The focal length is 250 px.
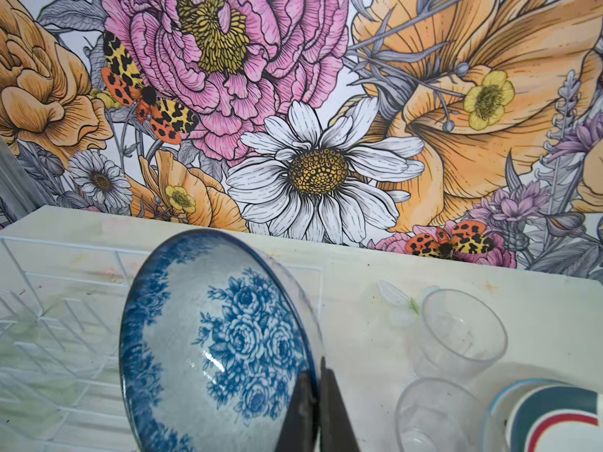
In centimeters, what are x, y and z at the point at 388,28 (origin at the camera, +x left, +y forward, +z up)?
(-10.9, 31.8, 22.7)

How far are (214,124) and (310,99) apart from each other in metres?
0.164

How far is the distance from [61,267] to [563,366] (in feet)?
2.497

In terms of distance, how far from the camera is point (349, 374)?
298 millimetres

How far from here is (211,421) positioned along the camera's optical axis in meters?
0.142

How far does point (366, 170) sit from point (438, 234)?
0.181 meters

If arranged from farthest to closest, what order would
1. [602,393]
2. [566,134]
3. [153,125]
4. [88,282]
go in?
1. [153,125]
2. [88,282]
3. [566,134]
4. [602,393]

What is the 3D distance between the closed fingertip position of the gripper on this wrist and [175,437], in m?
0.097

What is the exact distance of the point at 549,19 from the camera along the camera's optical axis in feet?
0.924

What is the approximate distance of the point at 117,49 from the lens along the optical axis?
0.402 m

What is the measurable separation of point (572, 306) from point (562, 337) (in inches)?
3.05

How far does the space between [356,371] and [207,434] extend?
211mm

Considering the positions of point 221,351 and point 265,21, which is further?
point 265,21

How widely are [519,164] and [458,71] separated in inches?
6.48

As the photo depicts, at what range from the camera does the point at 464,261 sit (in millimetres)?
477

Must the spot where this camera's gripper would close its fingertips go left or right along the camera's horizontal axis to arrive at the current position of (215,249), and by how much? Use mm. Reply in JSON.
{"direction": "left", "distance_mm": 50}

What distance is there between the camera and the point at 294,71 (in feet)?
1.200

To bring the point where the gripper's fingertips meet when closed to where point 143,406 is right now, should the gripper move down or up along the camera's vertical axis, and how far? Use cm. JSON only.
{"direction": "down", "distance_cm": 3.5}

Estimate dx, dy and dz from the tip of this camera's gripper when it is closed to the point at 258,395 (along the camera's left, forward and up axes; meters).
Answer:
(0.029, 0.051, -0.035)

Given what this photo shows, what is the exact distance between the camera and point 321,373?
3.32 inches

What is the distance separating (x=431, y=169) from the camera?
1.298 ft

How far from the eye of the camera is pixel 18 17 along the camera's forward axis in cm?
40.7

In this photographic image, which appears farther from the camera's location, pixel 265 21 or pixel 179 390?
pixel 265 21

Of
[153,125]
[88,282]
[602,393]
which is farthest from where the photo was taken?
[153,125]

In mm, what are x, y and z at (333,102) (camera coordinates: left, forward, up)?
(-48, 376, 167)

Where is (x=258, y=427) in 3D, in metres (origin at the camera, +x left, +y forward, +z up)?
(0.023, 0.134, -0.103)

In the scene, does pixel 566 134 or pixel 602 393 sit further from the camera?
pixel 566 134
